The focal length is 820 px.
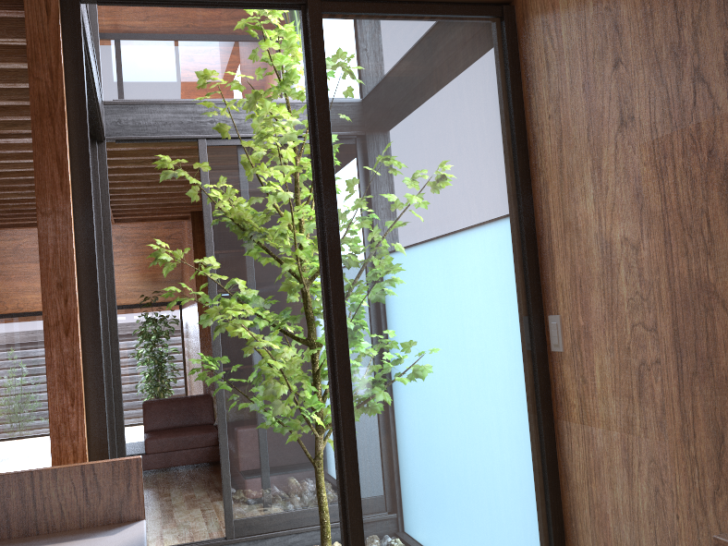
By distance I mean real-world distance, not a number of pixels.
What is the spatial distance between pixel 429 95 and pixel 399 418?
3.69 ft

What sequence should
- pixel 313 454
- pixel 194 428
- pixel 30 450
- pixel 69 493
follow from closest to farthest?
pixel 69 493
pixel 313 454
pixel 194 428
pixel 30 450

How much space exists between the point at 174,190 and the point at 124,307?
176 inches

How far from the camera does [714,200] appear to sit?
6.60 feet

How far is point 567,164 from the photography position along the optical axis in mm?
2682

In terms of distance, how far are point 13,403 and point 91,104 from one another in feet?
24.7

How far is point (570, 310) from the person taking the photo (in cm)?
273

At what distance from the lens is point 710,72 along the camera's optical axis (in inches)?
78.5

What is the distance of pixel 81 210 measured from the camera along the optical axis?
101 inches

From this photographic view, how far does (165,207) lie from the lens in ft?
24.3

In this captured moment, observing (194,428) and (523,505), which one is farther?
(194,428)

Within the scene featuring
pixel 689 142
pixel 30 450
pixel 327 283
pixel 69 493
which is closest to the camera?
pixel 69 493

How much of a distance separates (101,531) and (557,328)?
168cm

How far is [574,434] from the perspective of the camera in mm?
2764

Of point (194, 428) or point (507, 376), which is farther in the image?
point (194, 428)

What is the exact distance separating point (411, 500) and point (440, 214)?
0.98m

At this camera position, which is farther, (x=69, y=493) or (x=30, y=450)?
(x=30, y=450)

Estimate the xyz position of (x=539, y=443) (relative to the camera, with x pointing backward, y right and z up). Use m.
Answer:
(-2.89, 0.62, -0.60)

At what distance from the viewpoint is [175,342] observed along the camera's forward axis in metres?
10.8

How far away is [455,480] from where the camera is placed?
2.80 meters

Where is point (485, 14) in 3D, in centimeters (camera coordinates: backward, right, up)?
(-294, 44, 93)

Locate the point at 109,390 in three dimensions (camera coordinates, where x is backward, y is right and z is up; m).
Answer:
(-4.44, -1.37, -0.63)

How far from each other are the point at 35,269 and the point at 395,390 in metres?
7.93
